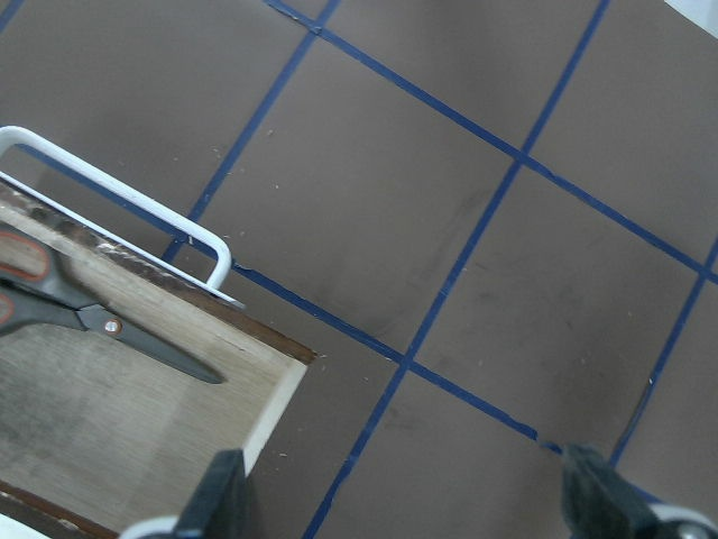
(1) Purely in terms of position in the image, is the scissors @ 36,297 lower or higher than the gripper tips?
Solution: Higher.
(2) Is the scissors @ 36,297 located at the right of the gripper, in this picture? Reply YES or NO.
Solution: NO.
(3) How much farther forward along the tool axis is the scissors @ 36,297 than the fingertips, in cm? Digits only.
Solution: 17.9
